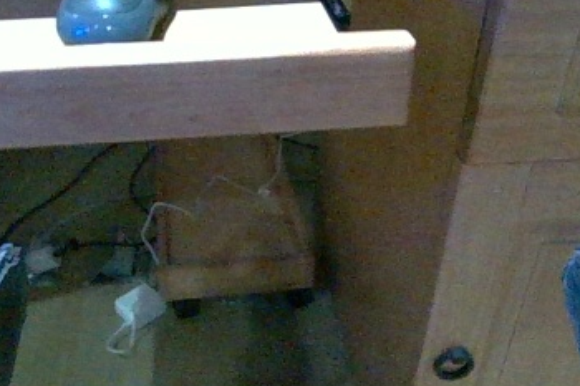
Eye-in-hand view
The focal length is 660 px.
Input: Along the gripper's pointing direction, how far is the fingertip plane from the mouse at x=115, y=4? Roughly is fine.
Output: That'd be 24 centimeters.
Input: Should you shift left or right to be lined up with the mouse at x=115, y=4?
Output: Left.
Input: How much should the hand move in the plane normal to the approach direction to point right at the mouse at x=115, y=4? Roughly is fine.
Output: Move the gripper 7 centimeters left and 4 centimeters down.
